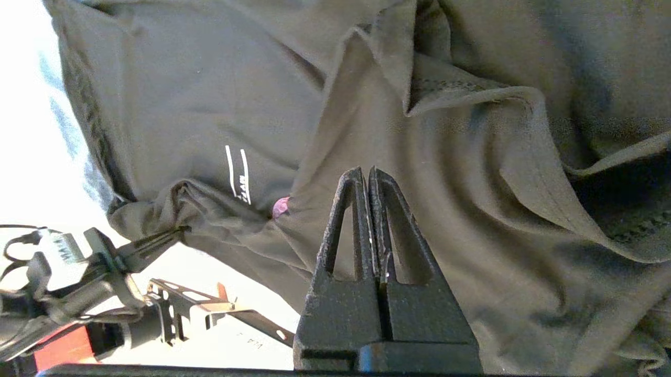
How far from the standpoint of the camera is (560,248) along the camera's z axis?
14.6 cm

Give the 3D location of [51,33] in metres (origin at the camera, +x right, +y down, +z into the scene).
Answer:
(-0.362, -0.199, 0.426)

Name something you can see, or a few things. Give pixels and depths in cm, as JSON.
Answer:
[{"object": "white neck tag", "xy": [237, 176], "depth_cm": 30.4}]

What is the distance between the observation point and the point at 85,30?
382 millimetres

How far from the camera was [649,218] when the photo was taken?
11.7cm

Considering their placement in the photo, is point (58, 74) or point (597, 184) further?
point (58, 74)

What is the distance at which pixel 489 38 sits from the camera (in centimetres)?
14.2

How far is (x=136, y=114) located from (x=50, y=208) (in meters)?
0.376

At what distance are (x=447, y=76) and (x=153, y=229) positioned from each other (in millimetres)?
418

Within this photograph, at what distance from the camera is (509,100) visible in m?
0.133

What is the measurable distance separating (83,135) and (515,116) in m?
0.529

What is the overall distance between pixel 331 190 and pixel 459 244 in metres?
0.082

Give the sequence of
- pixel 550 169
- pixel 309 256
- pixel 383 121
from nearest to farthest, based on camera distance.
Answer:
pixel 550 169
pixel 383 121
pixel 309 256

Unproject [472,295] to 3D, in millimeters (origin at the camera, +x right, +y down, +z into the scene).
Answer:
(73, 56, 179)

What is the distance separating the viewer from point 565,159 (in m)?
0.139

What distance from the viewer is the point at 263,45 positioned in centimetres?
22.9

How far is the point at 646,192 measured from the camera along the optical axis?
12.0 centimetres

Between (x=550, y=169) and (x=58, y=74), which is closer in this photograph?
(x=550, y=169)
